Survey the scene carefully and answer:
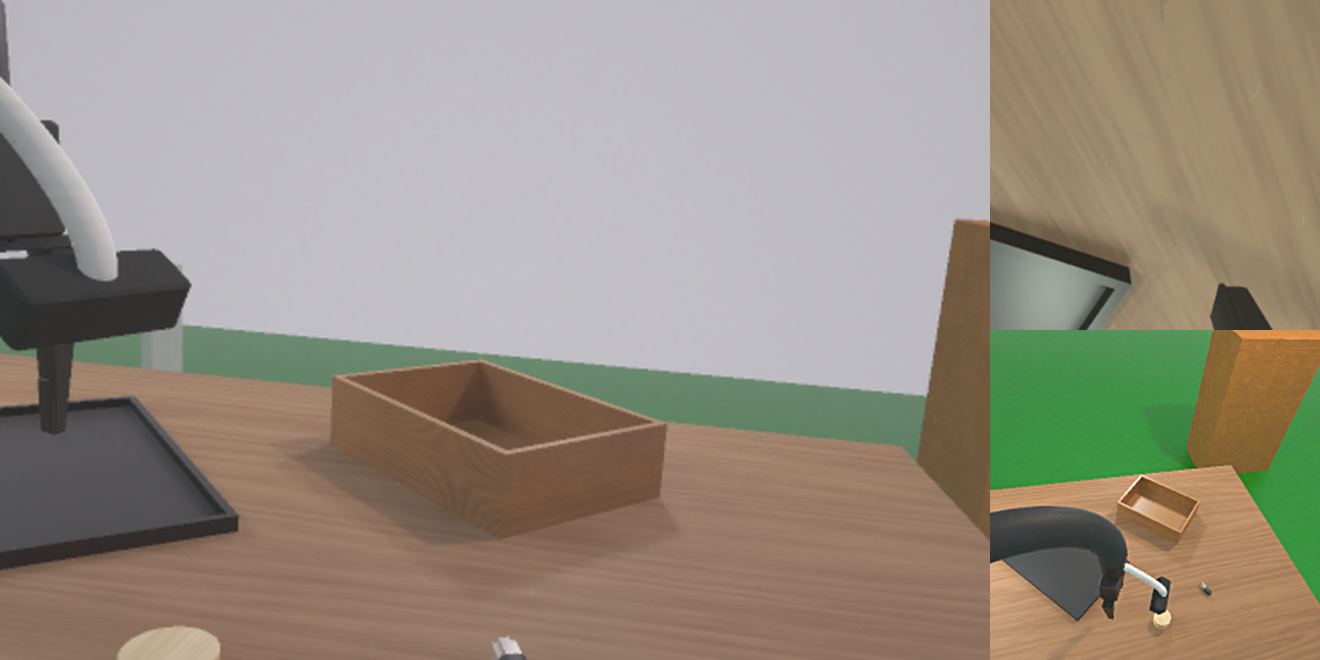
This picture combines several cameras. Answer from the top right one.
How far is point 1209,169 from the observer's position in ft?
0.655

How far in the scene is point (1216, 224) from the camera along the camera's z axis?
21.7 cm

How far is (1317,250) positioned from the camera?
9.25 inches

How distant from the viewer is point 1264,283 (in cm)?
24.3

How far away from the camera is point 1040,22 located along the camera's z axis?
0.153 m

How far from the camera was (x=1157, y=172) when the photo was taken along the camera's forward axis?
0.197 m

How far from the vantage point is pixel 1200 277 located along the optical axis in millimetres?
235
